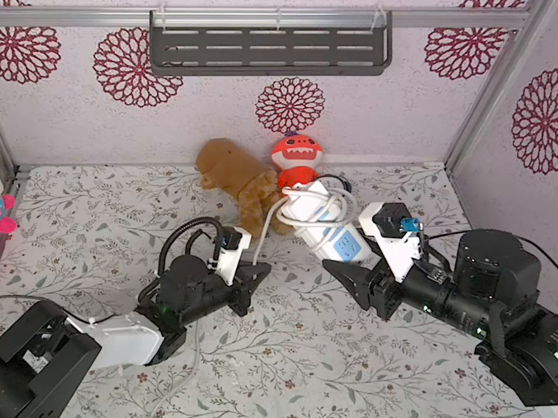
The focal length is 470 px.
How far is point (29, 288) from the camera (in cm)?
100.5
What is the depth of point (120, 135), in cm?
120.5
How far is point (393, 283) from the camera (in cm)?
53.9
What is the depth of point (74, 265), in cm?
104.6
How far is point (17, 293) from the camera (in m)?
1.004
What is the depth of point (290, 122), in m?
1.194
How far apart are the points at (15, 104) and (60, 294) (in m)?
0.481
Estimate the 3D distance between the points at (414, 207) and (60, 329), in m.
0.932
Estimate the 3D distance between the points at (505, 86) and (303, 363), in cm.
77.7
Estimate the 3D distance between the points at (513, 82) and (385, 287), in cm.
79.6
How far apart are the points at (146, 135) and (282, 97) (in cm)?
35.7
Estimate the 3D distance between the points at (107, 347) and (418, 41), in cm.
91.8
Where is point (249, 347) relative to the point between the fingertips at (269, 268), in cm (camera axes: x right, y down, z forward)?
-2.9, 16.5, 7.4
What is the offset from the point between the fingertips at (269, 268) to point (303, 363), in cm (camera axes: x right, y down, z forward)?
7.5, 19.1, 5.5
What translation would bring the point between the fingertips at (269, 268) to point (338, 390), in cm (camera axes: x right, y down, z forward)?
13.5, 23.2, 2.5
